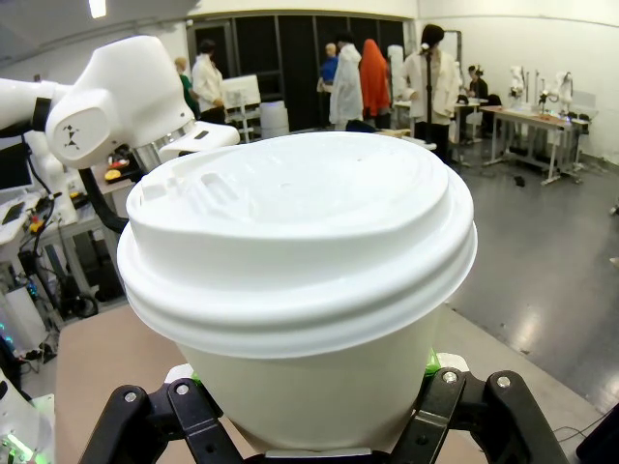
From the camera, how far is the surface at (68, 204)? 66.6 inches
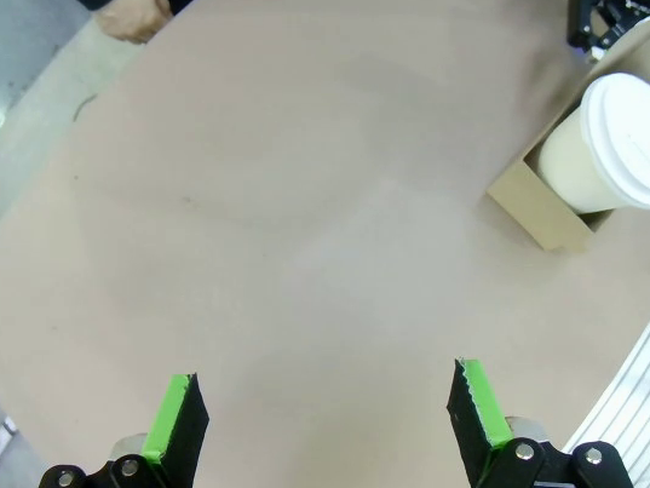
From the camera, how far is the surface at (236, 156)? 16.0 inches
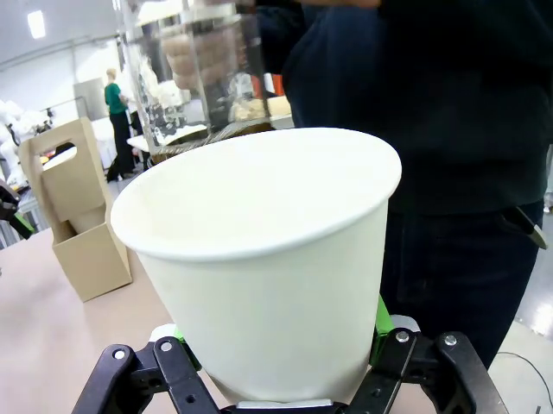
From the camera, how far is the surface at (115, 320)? 12.8 inches
